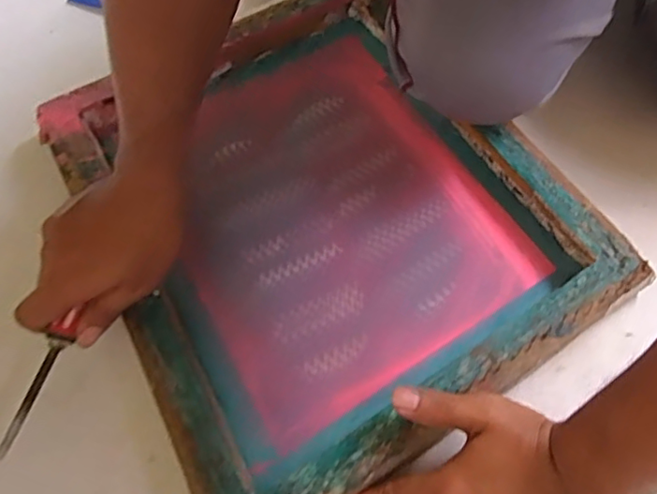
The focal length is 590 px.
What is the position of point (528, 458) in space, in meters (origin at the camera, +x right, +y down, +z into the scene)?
(0.125, 0.131, 0.356)

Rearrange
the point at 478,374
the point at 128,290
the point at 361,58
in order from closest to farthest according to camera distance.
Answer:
the point at 478,374
the point at 128,290
the point at 361,58

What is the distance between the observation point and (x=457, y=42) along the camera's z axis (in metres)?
0.421

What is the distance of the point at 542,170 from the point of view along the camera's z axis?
47.4 centimetres

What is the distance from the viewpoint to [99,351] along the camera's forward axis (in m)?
0.495

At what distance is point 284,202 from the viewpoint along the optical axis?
548 mm

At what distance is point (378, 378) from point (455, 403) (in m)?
0.089

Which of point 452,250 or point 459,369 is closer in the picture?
point 459,369

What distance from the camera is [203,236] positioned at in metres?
0.538

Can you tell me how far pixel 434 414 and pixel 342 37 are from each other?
0.427m

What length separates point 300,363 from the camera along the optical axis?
476 millimetres

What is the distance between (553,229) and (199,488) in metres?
0.322

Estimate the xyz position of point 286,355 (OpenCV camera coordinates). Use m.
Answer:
(-0.028, 0.083, 0.482)

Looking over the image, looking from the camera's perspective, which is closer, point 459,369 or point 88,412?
point 459,369

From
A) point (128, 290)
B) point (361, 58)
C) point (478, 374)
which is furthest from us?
point (361, 58)

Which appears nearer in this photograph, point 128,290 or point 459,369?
point 459,369

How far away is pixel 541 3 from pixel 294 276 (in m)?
0.293

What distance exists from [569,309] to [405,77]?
232 millimetres

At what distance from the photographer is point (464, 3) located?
1.351 feet

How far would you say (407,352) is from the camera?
1.511ft

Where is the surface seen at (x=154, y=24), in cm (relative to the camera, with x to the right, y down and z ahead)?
(-10.7, -14.3, 39.6)

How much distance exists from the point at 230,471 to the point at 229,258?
0.578 ft

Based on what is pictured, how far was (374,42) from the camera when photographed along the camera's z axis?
649mm
